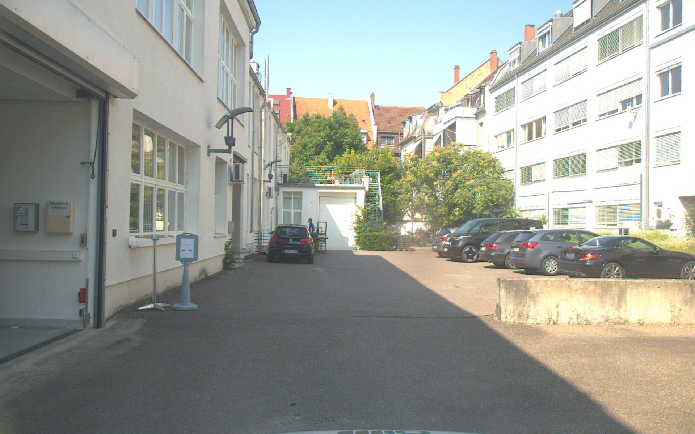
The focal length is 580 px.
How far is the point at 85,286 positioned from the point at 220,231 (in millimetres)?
9425

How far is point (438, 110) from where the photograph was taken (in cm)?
6459

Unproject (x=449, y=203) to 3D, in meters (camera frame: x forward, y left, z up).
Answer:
(44.68, -7.33, 0.75)

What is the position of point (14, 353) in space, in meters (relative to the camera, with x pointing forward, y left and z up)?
(8.03, 4.66, -1.84)

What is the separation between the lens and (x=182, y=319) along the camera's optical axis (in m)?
8.55

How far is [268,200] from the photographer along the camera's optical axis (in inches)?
1360

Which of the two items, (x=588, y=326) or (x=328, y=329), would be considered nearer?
(x=328, y=329)

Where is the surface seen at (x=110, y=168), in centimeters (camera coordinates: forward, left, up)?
(850, 353, 63)

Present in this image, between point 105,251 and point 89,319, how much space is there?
922 millimetres

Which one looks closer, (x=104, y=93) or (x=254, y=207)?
(x=104, y=93)

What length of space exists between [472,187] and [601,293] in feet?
113

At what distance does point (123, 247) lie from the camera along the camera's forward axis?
911cm

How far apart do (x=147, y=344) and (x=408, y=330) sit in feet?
11.3

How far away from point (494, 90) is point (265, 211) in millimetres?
26166

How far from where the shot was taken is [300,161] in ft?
215

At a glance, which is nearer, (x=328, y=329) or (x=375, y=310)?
(x=328, y=329)

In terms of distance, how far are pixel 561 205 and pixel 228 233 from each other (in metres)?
26.2

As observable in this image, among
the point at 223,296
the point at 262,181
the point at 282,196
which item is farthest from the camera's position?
the point at 282,196

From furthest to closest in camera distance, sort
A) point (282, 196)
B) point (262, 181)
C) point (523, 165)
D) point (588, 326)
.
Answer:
1. point (523, 165)
2. point (282, 196)
3. point (262, 181)
4. point (588, 326)

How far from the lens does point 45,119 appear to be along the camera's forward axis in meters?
8.20

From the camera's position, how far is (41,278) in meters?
8.16

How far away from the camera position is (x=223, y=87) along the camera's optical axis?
1813cm

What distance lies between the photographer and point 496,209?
46.4 metres
